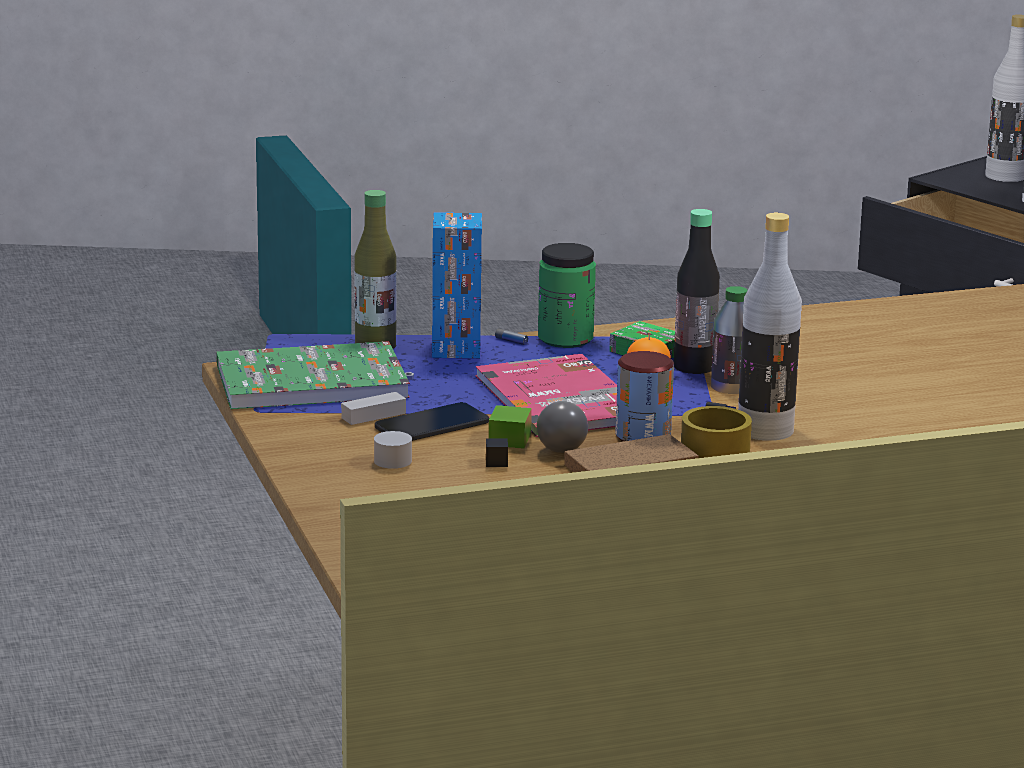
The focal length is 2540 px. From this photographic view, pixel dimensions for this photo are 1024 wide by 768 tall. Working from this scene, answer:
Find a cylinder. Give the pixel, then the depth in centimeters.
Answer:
[392,449], 327.2 centimeters

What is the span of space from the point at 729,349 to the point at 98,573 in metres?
1.711

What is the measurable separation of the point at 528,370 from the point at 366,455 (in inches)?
13.87

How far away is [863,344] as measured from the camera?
3.742 metres

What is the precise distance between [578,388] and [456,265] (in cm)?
26.0

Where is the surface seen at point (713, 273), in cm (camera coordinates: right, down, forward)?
(28.3, -15.5, 357.4)

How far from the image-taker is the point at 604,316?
20.252ft

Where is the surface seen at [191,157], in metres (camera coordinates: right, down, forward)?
(-0.819, -0.579, 6.505)

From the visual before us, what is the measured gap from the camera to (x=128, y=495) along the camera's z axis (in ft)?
16.825

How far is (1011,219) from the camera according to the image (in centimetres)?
470.5

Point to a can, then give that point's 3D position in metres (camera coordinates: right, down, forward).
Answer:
(644,395), at (0.174, 0.015, 3.335)

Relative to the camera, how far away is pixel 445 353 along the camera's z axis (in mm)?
3655

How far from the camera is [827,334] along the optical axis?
378.0 centimetres

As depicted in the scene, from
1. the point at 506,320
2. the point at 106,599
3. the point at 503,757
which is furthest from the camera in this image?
the point at 506,320

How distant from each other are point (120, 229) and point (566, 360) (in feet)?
10.446

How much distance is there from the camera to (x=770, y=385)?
3.362m

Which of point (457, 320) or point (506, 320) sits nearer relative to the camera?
point (457, 320)

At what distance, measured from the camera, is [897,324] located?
3826 millimetres
